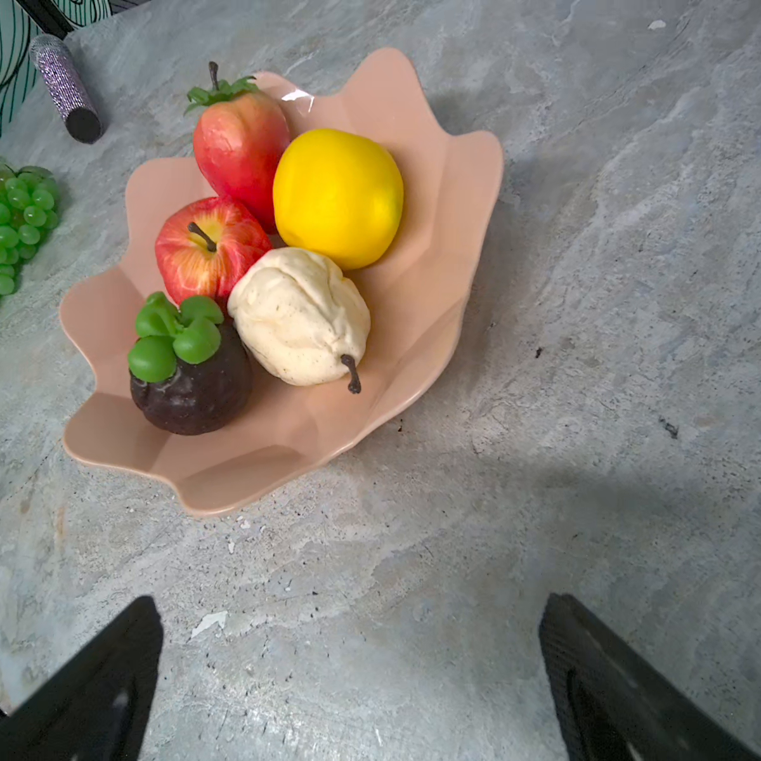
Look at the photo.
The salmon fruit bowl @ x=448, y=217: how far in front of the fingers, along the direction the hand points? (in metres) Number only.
0.153
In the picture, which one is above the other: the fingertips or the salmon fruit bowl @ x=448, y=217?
the salmon fruit bowl @ x=448, y=217
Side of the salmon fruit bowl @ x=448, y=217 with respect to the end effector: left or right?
right
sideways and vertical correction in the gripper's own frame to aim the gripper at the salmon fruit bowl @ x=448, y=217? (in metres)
0.050 right, 0.058 up
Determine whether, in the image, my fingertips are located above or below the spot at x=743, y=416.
below
